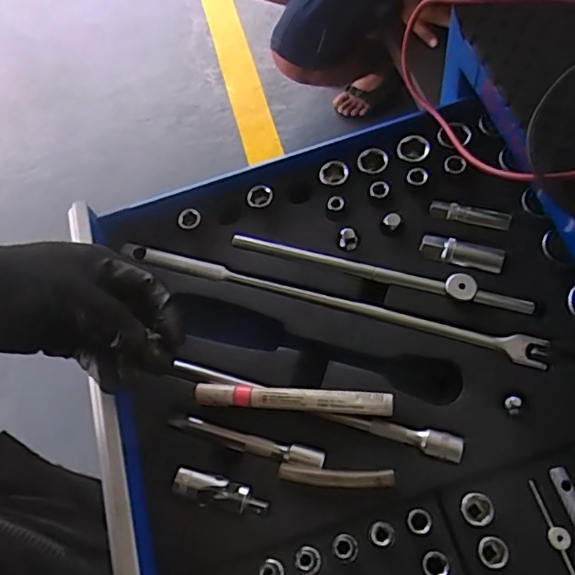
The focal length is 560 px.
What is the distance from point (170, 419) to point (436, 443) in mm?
195

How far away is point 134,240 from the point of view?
49.4cm

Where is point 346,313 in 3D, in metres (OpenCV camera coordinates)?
(0.046, 0.020, 0.436)

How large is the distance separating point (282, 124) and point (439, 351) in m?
1.343

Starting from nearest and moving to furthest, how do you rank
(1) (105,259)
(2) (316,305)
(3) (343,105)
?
(1) (105,259) < (2) (316,305) < (3) (343,105)

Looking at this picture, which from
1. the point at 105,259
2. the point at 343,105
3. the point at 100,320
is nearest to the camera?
the point at 100,320

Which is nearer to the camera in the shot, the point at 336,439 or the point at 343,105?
the point at 336,439

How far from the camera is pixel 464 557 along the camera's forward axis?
13.75 inches

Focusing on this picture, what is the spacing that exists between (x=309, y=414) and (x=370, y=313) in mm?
90

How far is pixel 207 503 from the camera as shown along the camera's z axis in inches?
15.53

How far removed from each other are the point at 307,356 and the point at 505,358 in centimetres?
14.6

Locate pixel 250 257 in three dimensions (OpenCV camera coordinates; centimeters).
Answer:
(-3.0, -2.5, 46.9)

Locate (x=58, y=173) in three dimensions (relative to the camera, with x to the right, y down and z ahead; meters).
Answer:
(-0.689, -0.342, 1.725)

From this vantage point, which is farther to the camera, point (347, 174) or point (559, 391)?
point (347, 174)

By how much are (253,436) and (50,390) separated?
31.1cm

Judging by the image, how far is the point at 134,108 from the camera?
175.2cm

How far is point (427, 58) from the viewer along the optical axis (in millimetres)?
1100

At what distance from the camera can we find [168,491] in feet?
1.323

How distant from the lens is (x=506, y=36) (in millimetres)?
405

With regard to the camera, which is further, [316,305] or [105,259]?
[316,305]

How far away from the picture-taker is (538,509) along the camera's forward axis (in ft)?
1.186

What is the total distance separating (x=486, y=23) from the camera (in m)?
0.401

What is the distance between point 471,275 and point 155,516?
0.289 meters
